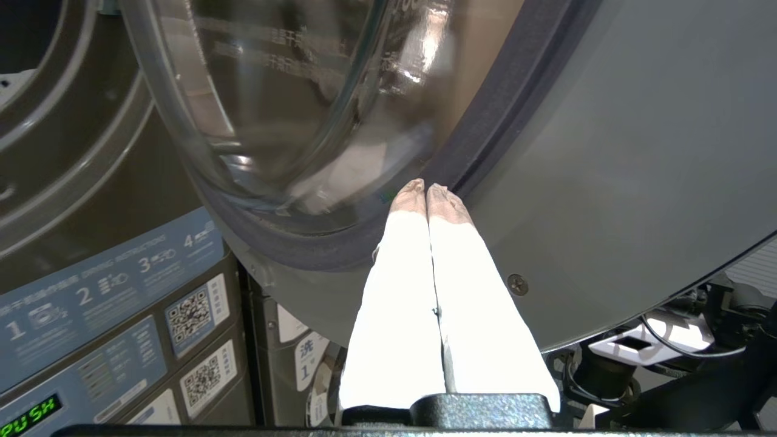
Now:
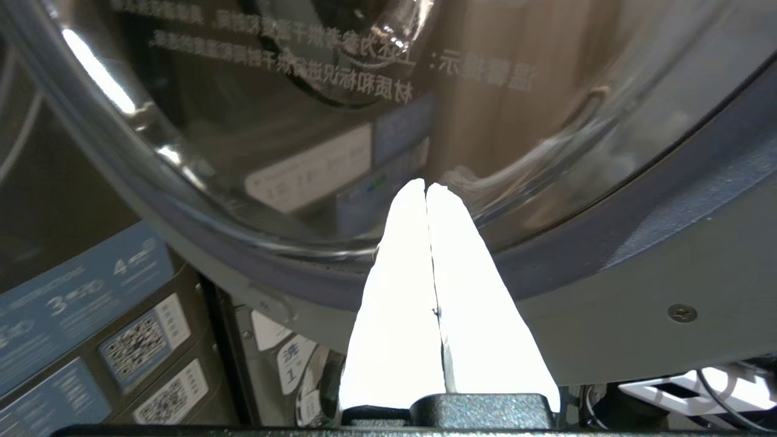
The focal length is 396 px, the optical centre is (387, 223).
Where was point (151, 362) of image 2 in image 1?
[198, 334]
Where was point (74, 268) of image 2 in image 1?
[159, 236]
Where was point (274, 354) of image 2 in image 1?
[293, 348]
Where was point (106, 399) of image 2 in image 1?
[164, 359]
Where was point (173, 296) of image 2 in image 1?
[221, 276]
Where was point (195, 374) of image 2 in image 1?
[228, 355]
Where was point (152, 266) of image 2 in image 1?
[210, 245]
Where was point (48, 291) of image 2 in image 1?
[140, 251]
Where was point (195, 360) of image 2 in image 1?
[230, 341]
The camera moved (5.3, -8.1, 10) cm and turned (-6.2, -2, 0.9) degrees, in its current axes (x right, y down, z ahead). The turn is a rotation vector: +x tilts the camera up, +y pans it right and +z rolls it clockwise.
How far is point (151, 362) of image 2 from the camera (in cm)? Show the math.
Match in image 1: (198, 334)
Lens distortion: small
Without the rotation = (198, 334) rotated by (6.2, 2, -0.9) degrees = (220, 290)
Parallax in y = 290 − 362 = -72 px
Pixels from centre = 290 − 223 = 67 px
Depth = (focal length × move down − pixels from centre × move ahead) / parallax = (396 × (-8.1) − 67 × 10) / (-72) = (-3207.6 − 670) / (-72) = -3877.6 / (-72) = 53.9 cm
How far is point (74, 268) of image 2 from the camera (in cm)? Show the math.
Match in image 1: (159, 236)
Lens distortion: small
Without the rotation = (159, 236) rotated by (6.2, 2, -0.9) degrees = (177, 197)
Parallax in x = 177 − 74 = 103 px
Pixels from centre = 177 − 387 = -210 px
Depth = (focal length × move right − pixels from centre × move ahead) / parallax = (396 × 5.3 − (-210) × 10) / 103 = (2098.8 − (-2100)) / 103 = 4198.8 / 103 = 40.8 cm
